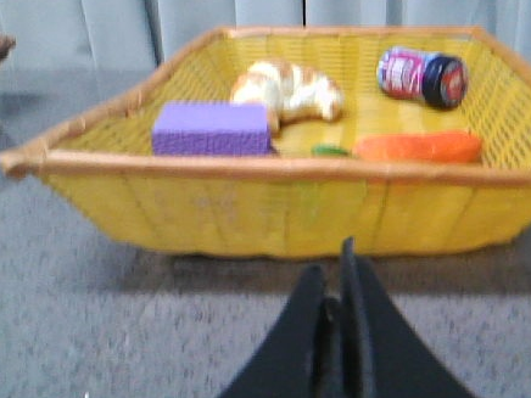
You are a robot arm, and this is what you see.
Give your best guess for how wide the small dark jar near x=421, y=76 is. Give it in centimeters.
4.5 centimeters
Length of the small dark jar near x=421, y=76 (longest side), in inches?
3.5 inches
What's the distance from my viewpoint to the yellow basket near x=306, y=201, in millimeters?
281 millimeters
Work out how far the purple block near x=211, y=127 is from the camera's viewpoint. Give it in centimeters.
32.2 centimeters
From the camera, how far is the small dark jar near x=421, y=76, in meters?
0.550 meters
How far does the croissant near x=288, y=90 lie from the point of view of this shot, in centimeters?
52.6 centimeters
